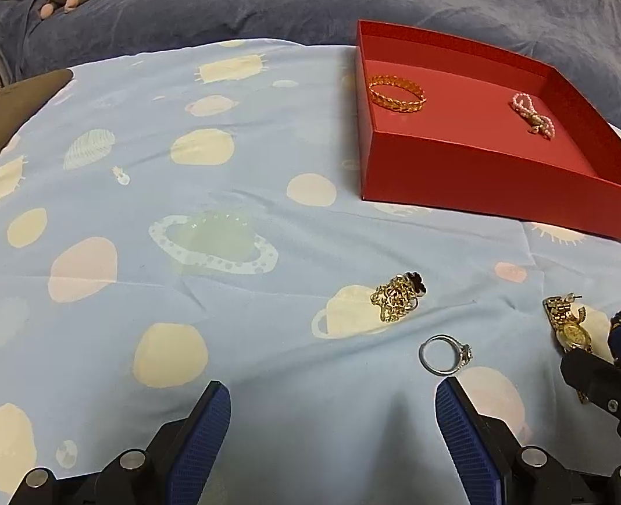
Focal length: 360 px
Q: I want to know how far pixel column 377, row 371 is from the camera.
Options: 1.6 in | 5.8 in | 3.1 in | 10.9 in
A: 5.8 in
Q: Tell me the distance from the camera to pixel column 438, row 24.
Options: 40.7 in | 26.3 in | 63.1 in
A: 26.3 in
Q: Estimate the camera's range to pixel column 249, row 396.
Options: 8.8 in | 5.4 in
A: 5.4 in
Q: Depth to pixel column 85, row 68, please.
Options: 7.5 in | 14.4 in
A: 14.4 in
Q: Estimate the distance from the camera to pixel column 556, row 187.
Options: 7.3 in | 3.8 in | 2.0 in
A: 7.3 in
Q: Tell me the distance between pixel column 556, row 187 and pixel column 191, row 105.
Options: 11.1 in | 7.7 in
A: 11.1 in
